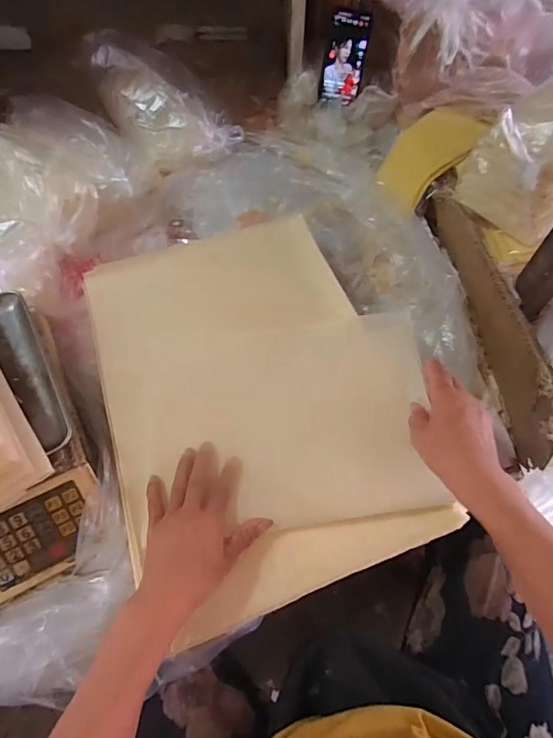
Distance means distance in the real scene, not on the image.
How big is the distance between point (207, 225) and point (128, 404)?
0.336m

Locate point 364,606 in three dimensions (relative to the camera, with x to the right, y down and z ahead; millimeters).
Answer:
(180, 487, 858)

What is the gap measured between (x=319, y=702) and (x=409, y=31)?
3.090ft

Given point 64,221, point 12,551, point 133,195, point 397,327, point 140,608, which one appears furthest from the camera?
point 133,195

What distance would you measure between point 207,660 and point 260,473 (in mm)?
202

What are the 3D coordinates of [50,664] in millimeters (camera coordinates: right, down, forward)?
(-209, 273, 388)

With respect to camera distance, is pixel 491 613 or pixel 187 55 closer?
pixel 491 613

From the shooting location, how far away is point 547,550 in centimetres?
31.9

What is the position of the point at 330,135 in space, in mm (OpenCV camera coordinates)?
(102, -444, 796)

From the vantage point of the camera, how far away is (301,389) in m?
0.535

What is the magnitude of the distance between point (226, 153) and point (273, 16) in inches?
19.23

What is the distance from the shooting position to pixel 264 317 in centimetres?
56.8

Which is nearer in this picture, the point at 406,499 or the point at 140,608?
the point at 140,608

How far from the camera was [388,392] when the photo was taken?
0.513 m

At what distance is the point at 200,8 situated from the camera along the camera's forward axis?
1.002 meters

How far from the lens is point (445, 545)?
1.715ft

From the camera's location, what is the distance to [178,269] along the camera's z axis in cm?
59.7

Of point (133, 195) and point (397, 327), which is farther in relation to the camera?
point (133, 195)

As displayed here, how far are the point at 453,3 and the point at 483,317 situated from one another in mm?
516

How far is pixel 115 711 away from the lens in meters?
0.305

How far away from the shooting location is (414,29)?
27.07 inches

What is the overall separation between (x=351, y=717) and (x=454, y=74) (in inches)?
36.77

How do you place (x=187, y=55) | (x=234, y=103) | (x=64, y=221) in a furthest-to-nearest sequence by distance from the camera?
(x=187, y=55) > (x=234, y=103) > (x=64, y=221)
